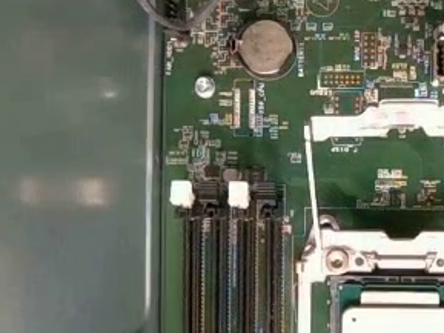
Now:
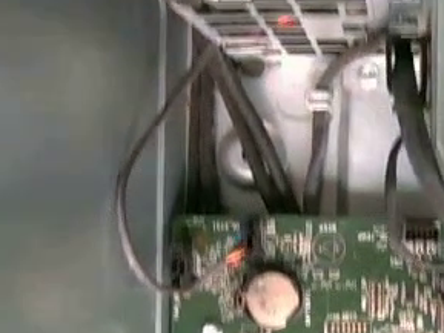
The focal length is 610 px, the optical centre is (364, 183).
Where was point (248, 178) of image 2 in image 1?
out of view
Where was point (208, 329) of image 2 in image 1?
[200, 81]
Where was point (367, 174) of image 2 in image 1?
out of view
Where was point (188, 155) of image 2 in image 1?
out of view
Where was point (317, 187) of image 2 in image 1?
out of view
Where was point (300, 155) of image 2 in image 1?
out of view
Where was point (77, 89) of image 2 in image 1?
out of view
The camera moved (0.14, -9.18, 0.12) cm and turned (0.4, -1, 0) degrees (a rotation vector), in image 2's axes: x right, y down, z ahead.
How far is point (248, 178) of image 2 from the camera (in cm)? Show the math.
In image 1: out of view, so can't triangulate
Depth by eye ≈ 24.5 cm
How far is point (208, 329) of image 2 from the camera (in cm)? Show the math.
In image 1: (200, 81)
Lens distortion: small
Corrected for the turn = (200, 81) rotated by (-0.4, 1, 0) degrees = (212, 86)
Shift in y = 86 − 329 = -243 px
Pixels from centre = 86 − 183 = -97 px
Depth = (focal length × move down − pixels from centre × move ahead) ÷ shift = (610 × (-9.18) − (-97) × 0.12) ÷ (-243) = (-5599.8 − (-11.64)) ÷ (-243) = -5588.16 ÷ (-243) = 23.0 cm
